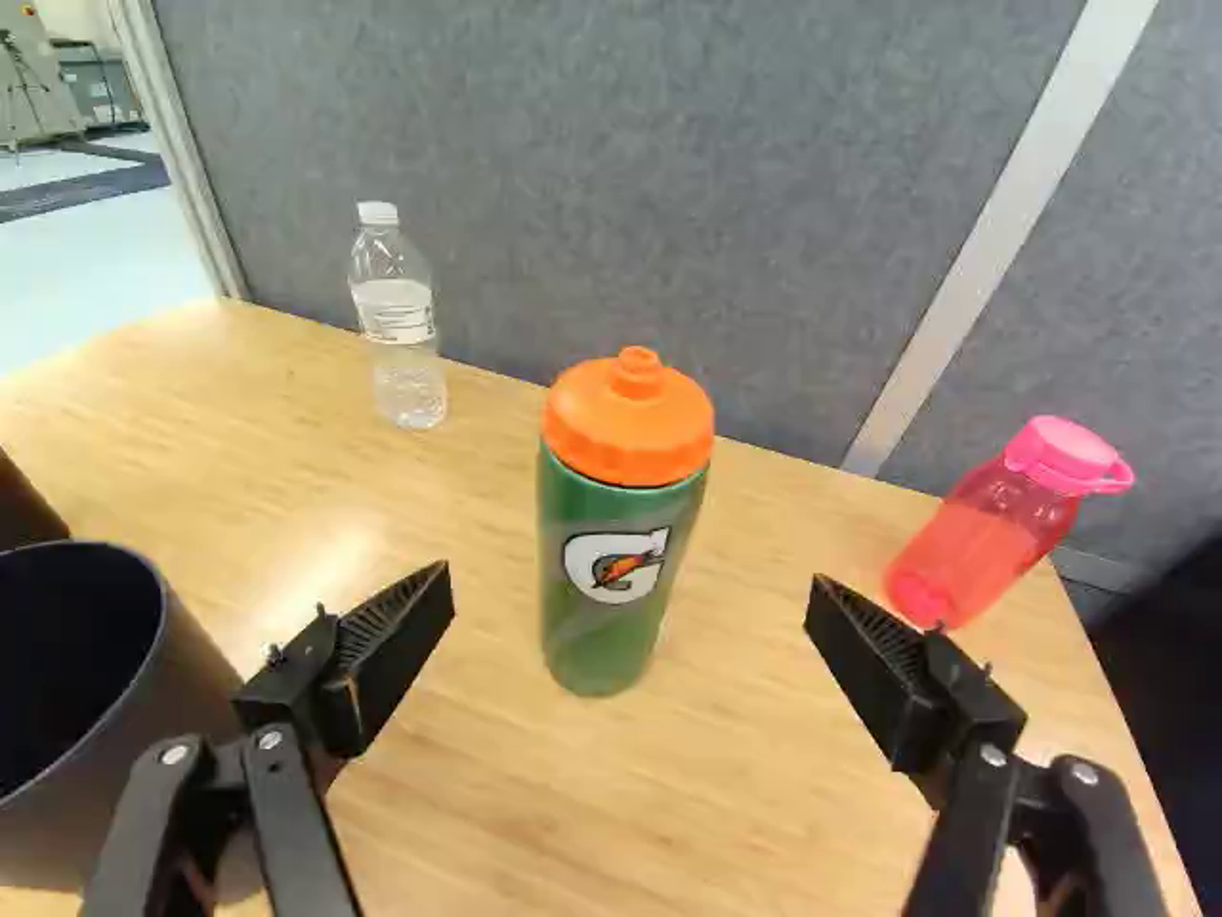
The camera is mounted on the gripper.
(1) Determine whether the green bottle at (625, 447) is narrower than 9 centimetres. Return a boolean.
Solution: true
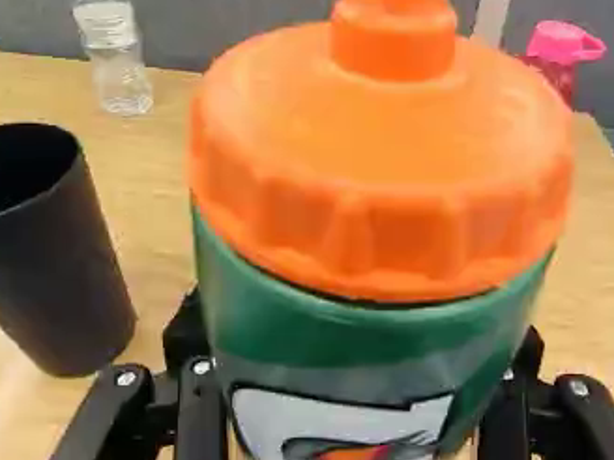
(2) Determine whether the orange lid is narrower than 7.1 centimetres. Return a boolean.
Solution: true
